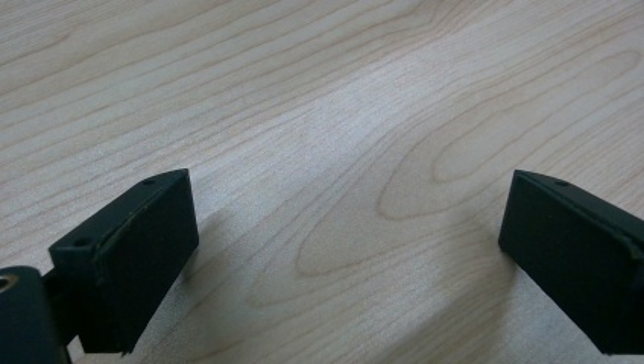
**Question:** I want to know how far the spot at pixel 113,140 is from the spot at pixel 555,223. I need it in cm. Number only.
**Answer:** 10.2

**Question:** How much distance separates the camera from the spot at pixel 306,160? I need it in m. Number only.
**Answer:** 0.085

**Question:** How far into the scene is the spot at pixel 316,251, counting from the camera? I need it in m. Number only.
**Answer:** 0.077

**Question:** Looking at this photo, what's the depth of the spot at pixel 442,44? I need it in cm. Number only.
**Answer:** 9.8

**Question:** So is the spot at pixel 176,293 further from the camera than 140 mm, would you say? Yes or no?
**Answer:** no

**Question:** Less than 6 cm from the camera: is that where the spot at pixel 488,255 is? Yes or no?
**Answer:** no

